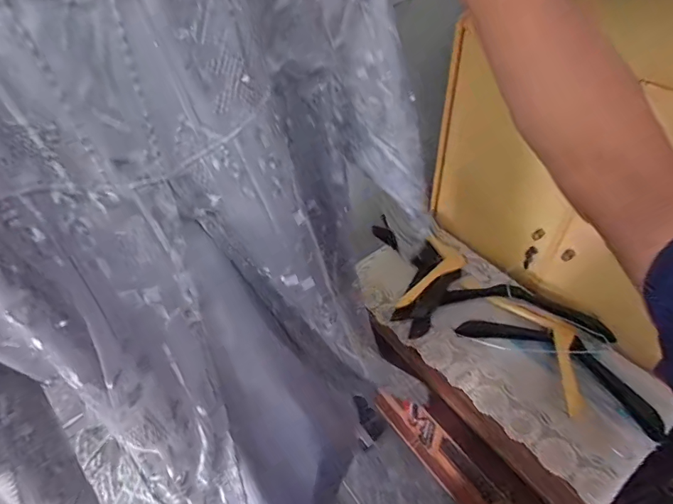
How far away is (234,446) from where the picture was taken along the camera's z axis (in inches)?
17.22

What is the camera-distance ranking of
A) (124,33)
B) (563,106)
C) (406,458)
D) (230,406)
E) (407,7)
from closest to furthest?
(124,33)
(563,106)
(230,406)
(407,7)
(406,458)

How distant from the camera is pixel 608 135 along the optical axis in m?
0.290

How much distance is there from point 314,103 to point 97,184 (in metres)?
0.228

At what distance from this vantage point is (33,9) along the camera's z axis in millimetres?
208

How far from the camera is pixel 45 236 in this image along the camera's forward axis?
270 millimetres

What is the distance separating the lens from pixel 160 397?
0.368m

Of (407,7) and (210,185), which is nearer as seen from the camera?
(210,185)

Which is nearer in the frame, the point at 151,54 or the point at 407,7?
the point at 151,54

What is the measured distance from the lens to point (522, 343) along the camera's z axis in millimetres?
956

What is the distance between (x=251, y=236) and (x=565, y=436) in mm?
803

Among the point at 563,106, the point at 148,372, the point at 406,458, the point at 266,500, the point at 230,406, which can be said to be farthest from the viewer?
the point at 406,458

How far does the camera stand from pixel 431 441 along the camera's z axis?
1242mm

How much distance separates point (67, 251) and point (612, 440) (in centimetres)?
95.6

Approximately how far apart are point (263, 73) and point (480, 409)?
0.829 m

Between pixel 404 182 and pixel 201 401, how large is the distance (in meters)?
0.323

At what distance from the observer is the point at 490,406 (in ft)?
2.939

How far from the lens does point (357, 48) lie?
1.226 ft

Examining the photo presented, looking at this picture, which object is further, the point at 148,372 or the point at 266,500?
the point at 266,500

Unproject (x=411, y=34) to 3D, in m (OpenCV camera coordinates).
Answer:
(0.163, -0.483, 0.912)

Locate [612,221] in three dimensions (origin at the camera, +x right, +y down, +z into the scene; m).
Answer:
(0.204, -0.023, 0.319)

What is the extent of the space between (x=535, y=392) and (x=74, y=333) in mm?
898

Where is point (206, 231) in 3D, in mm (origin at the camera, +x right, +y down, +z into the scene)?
(-117, -19, 354)
